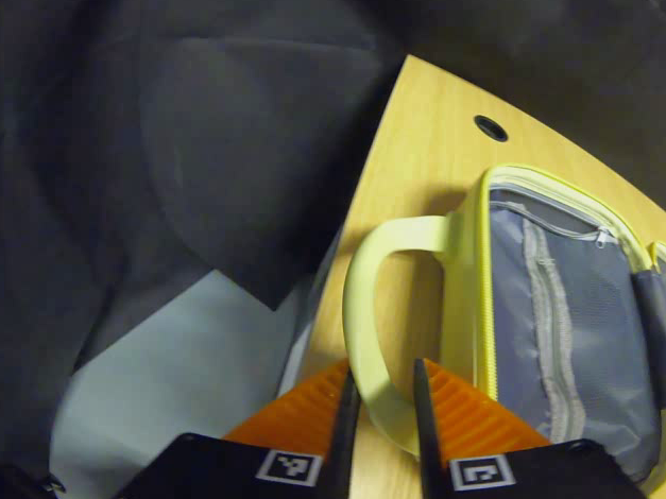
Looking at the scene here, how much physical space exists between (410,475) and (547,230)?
24.9 centimetres

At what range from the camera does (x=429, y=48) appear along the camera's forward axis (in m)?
0.430

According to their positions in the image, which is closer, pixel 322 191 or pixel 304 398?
pixel 304 398

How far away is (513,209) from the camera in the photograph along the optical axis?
0.249 m

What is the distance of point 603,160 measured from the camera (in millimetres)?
497

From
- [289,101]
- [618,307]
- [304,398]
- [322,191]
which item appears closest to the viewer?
[304,398]

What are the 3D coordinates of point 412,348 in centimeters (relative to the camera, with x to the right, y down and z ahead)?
(4.7, 7.0, 19.8)

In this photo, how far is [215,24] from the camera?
1.137 feet

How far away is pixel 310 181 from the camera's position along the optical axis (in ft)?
2.144

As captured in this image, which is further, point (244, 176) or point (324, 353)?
point (244, 176)

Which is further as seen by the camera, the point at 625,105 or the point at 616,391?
the point at 625,105

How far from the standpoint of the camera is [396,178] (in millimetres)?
295

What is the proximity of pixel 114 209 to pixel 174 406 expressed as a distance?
561mm

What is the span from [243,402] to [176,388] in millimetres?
180

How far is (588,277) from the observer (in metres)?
0.239

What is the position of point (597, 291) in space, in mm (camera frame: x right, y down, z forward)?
(230, 48, 232)

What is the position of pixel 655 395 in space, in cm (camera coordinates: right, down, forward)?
(26.1, 15.3, 16.2)

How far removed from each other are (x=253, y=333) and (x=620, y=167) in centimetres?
98.7

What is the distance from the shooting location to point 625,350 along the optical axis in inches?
7.75

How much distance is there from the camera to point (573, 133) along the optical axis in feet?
1.553

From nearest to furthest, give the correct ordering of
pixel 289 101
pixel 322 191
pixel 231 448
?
1. pixel 231 448
2. pixel 289 101
3. pixel 322 191

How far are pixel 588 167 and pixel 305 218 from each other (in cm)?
59.1

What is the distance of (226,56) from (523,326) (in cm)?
50.6
